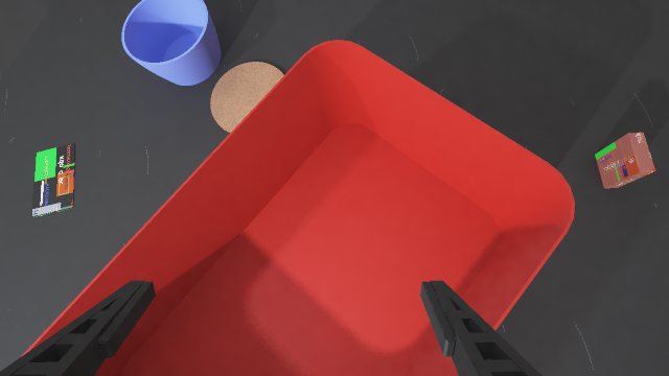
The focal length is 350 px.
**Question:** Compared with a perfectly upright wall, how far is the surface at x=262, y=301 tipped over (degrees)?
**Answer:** 90°.

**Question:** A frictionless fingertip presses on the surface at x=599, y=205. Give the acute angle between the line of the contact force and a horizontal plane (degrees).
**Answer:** 90°.

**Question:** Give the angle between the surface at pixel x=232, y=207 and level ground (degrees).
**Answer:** 90°.

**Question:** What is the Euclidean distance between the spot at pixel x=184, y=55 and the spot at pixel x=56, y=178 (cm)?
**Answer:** 22.6 cm.

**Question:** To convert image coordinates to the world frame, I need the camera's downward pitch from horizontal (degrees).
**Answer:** 72°.

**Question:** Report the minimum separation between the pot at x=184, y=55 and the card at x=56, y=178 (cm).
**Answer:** 13.8 cm.

